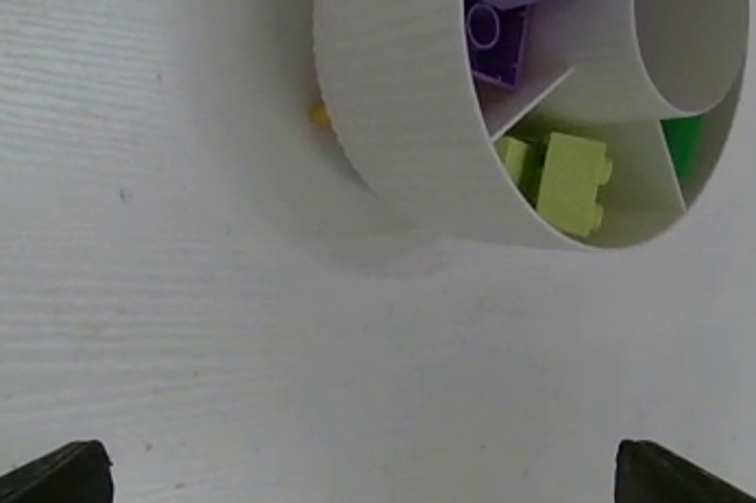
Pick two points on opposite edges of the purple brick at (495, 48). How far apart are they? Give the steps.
Real size ≈ 2.2 cm
Edges: (495, 9), (495, 86)
Size in pixels = 86 - 9 = 77 px
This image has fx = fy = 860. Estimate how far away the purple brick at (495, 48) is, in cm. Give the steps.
Depth = focal length · real size / size in pixels = 860 · 2.2 / 77 = 24.6 cm
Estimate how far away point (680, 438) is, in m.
0.506
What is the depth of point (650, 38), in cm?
28.3
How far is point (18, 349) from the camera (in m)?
0.263
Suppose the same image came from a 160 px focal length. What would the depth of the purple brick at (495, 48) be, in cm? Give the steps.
Depth = focal length · real size / size in pixels = 160 · 2.2 / 77 = 4.6 cm
